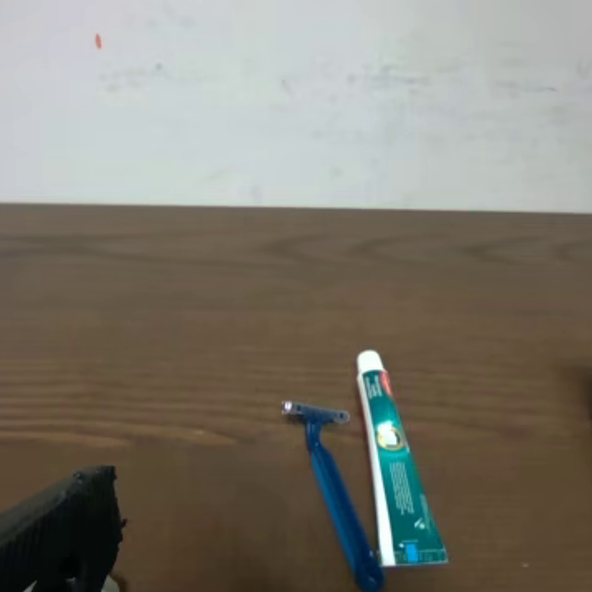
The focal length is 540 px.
Horizontally in the image, which side of the blue razor at (315, 415) is the gripper on?
=> Right
which direction does the teal Colgate toothpaste tube at (407, 533) need to be dragged to reach the blue razor at (315, 415), right or left?
=> Left
Approaching the teal Colgate toothpaste tube at (407, 533): gripper up or down in frame?
=> Down
